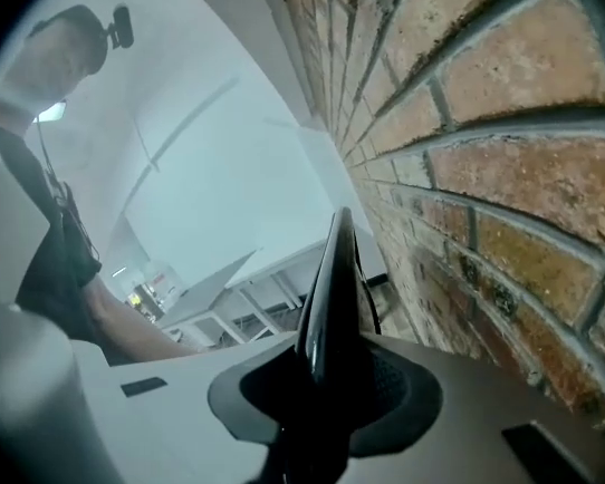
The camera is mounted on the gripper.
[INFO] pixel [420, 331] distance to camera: 0.603 metres
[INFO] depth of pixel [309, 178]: 1.165 metres
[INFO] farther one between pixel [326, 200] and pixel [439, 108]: pixel [326, 200]
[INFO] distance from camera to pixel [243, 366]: 0.064 metres
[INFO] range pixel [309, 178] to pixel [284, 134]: 0.373 metres
